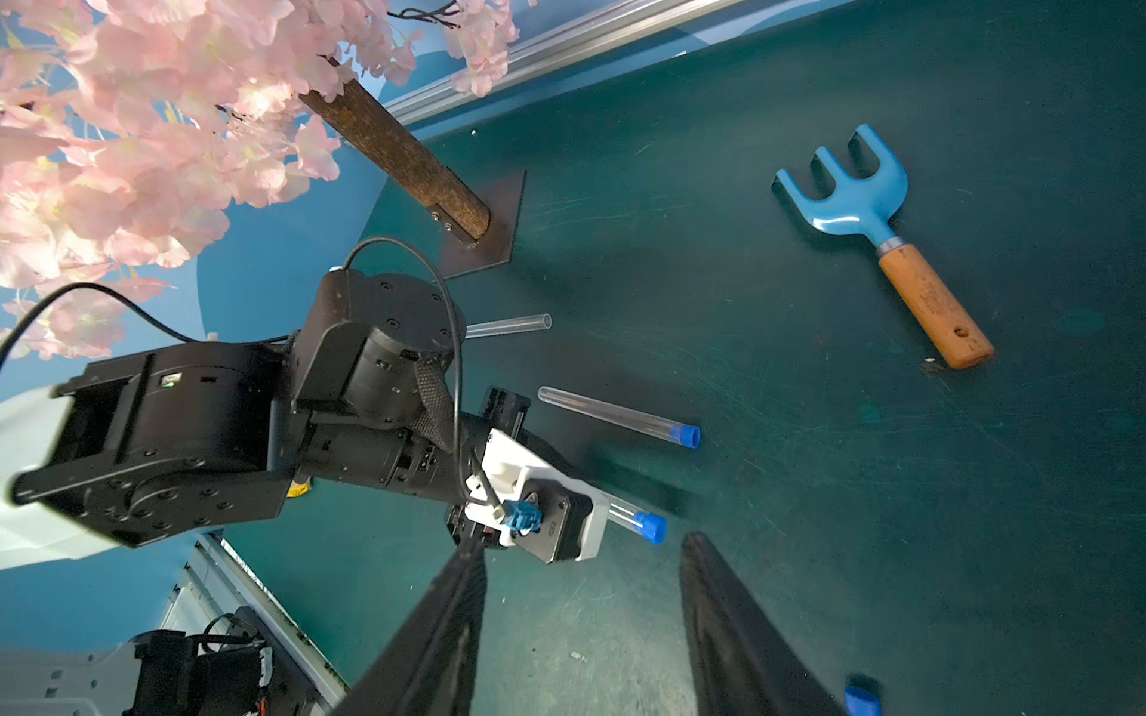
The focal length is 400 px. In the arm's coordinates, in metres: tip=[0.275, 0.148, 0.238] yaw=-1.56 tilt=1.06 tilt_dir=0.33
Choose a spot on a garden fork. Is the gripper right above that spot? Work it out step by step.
Garden fork: pixel (868, 210)
Going straight down, the gripper lands at: (741, 572)
Gap right in the picture ≈ 0.134 m
Gap up in the picture ≈ 0.219 m
Picture right, in the arm's axes = (cos(yaw), sin(yaw)) = (cos(-1.56), sin(-1.56)) = (0.011, -1.000)
Picture up, in the arm's axes = (-sin(yaw), cos(yaw)) = (1.000, 0.011)
Move = gap right × picture right + gap up × picture up = 0.134 × (0.011, -1.000) + 0.219 × (1.000, 0.011) = (0.220, -0.132) m
Goal = tip + move = (0.275, 0.148) + (0.220, -0.132) = (0.495, 0.016) m
Length of the move = √(0.220² + (-0.132)²) = 0.257 m
Lined up (within 0.02 m)? 0.257 ≥ 0.02, so no
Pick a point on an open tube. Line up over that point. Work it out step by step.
Open tube: pixel (511, 325)
Going straight down, the gripper lands at: (741, 572)
Gap right in the picture ≈ -0.208 m
Gap up in the picture ≈ 0.232 m
Picture right, in the arm's axes = (cos(yaw), sin(yaw)) = (cos(-1.56), sin(-1.56)) = (0.011, -1.000)
Picture up, in the arm's axes = (-sin(yaw), cos(yaw)) = (1.000, 0.011)
Move = gap right × picture right + gap up × picture up = -0.208 × (0.011, -1.000) + 0.232 × (1.000, 0.011) = (0.230, 0.211) m
Goal = tip + move = (0.275, 0.148) + (0.230, 0.211) = (0.505, 0.359) m
Length of the move = √(0.230² + 0.211²) = 0.312 m
Lined up already (within 0.02 m)? 0.312 ≥ 0.02, so no
